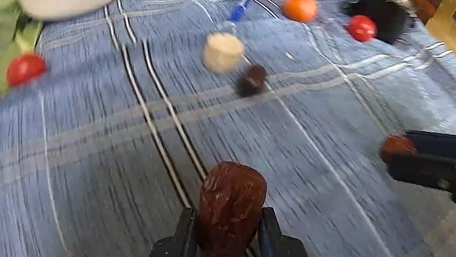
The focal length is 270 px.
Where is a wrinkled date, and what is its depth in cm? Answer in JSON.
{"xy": [233, 194], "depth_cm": 10.8}
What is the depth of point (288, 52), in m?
0.22
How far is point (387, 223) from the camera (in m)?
0.14
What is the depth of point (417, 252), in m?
0.13
